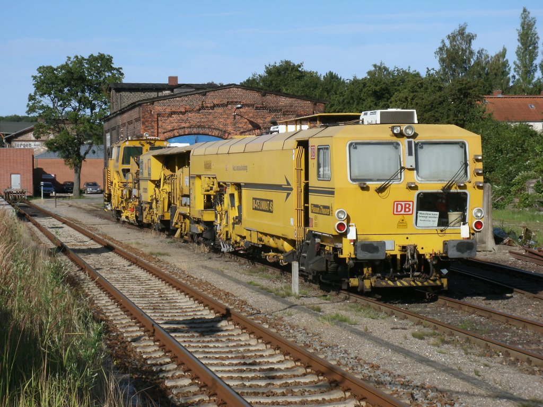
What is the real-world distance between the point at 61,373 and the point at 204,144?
1306cm

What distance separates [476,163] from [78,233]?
57.9 feet

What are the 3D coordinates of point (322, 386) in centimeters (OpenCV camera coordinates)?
(53, 189, 658)

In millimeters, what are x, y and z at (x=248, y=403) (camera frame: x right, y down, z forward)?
(-206, 1833, 5836)

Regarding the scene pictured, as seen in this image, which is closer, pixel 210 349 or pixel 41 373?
pixel 41 373

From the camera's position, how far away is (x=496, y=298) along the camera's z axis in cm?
1143

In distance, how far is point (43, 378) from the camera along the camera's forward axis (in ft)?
17.6

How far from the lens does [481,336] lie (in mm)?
8383

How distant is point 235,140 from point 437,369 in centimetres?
1016

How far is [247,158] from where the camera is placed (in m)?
14.3

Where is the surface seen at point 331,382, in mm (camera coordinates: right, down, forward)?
(617, 1857, 6594)

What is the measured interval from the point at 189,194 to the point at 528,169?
19562 millimetres

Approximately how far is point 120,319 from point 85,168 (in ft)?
218

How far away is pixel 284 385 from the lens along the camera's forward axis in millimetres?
6676

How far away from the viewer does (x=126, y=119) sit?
3800 centimetres

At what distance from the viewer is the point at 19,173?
6159 cm

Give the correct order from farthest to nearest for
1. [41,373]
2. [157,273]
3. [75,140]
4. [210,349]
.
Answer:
1. [75,140]
2. [157,273]
3. [210,349]
4. [41,373]

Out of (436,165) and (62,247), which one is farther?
(62,247)

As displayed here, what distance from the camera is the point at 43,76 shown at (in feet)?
202

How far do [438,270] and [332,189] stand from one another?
2.50 metres

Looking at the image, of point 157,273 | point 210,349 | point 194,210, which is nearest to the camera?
point 210,349

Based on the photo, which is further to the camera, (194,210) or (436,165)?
(194,210)

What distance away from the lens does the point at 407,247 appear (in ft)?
34.6
